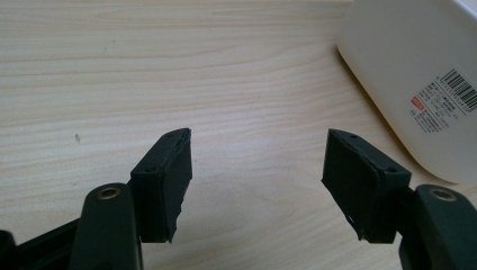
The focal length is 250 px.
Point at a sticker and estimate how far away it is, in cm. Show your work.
Location: (444, 102)
Opposite edges: (429, 84), (458, 122)
Span in the image = √((458 - 429)² + (122 - 84)²) = 48 px
Real span ≈ 2.7 cm
Distance from the camera = focal length × real span / span in the image = 250 × 2.7 / 48 = 14.1 cm
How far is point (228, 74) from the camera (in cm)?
19.3
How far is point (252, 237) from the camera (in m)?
0.13
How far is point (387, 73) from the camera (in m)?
0.18
